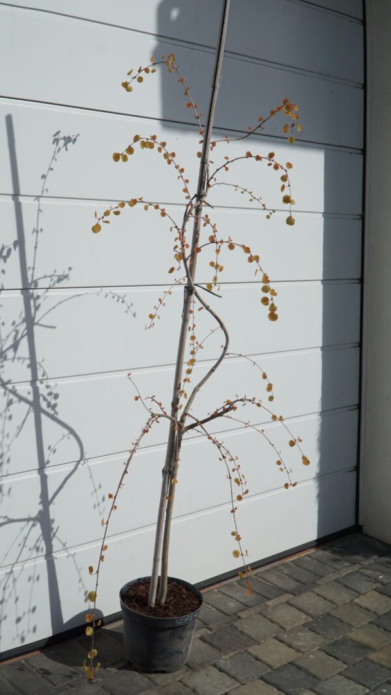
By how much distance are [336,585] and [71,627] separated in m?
1.29

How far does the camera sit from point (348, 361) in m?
3.84

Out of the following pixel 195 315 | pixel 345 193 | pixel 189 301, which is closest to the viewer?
pixel 189 301

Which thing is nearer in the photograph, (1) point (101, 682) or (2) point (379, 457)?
(1) point (101, 682)

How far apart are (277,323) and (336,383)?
0.58 m

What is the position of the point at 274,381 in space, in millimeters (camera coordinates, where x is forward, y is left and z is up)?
(3486, -392, -167)

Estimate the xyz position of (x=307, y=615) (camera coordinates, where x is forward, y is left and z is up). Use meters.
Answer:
(3.10, -0.50, -1.19)

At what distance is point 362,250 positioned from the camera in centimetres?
383

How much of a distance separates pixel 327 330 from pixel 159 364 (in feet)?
3.64

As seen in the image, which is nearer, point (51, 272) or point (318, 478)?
point (51, 272)

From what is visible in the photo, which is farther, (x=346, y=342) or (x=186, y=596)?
(x=346, y=342)

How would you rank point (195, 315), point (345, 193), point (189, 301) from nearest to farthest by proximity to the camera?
point (189, 301) < point (195, 315) < point (345, 193)

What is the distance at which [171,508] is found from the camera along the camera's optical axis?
104 inches

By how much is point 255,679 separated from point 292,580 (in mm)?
844

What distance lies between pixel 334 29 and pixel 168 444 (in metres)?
2.32

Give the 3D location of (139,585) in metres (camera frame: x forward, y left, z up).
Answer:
(2.84, 0.23, -0.97)

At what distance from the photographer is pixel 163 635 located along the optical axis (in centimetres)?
260

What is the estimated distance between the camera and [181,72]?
296 centimetres

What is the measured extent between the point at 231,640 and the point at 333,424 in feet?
4.46

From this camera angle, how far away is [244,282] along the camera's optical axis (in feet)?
10.8

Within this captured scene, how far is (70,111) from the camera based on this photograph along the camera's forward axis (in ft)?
8.70

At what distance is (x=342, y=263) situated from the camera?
3.74 meters

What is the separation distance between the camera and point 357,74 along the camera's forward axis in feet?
12.1
